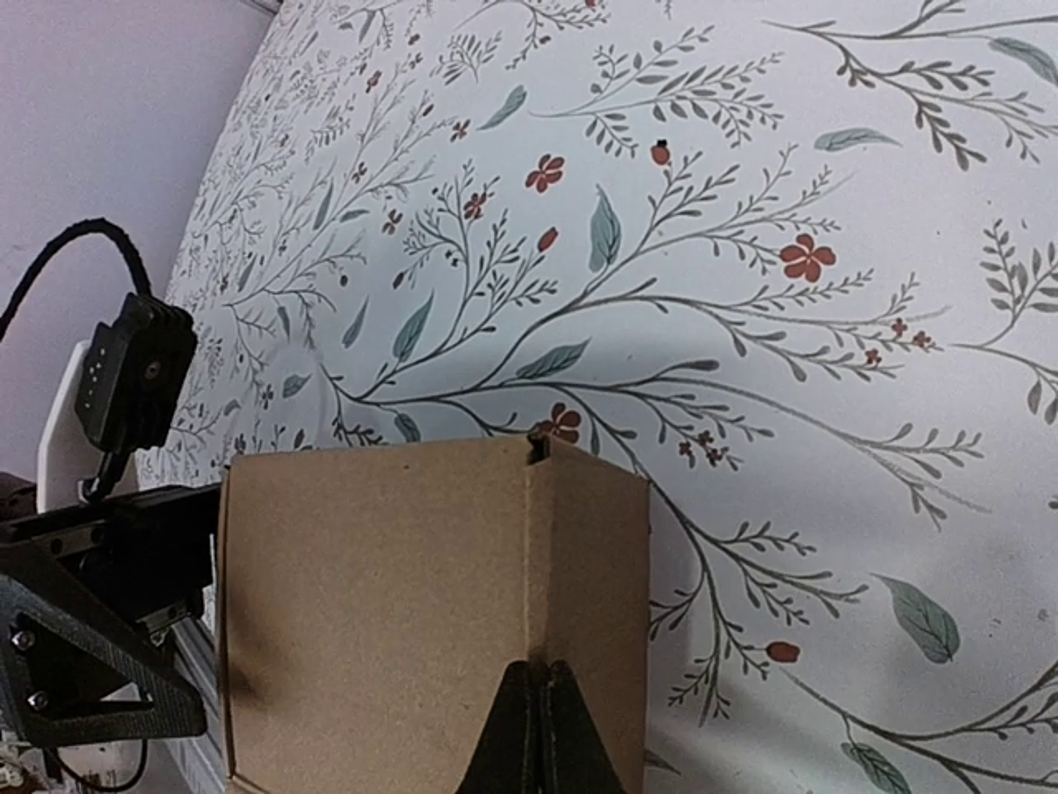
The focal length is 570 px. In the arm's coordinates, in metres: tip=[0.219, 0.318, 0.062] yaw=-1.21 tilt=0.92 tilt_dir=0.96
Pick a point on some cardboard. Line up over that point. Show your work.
Cardboard: pixel (394, 571)
Spot straight below the gripper: (618, 657)
Error right in the picture ≈ -0.034 m
Error up in the picture ≈ 0.020 m
Picture right, in the arm's axes = (cos(yaw), sin(yaw)) = (cos(-1.21), sin(-1.21)) = (0.353, -0.936)
Picture up, in the arm's axes = (-sin(yaw), cos(yaw)) = (0.936, 0.353)
Move = error right × picture right + error up × picture up = -0.034 × (0.353, -0.936) + 0.020 × (0.936, 0.353) = (0.007, 0.039) m
Target = tip + move = (0.219, 0.318) + (0.007, 0.039) = (0.226, 0.357) m
Distance to move = √(0.007² + 0.039²) = 0.040 m
Lined up to begin with (within 0.02 m)? 0.040 ≥ 0.02, so no
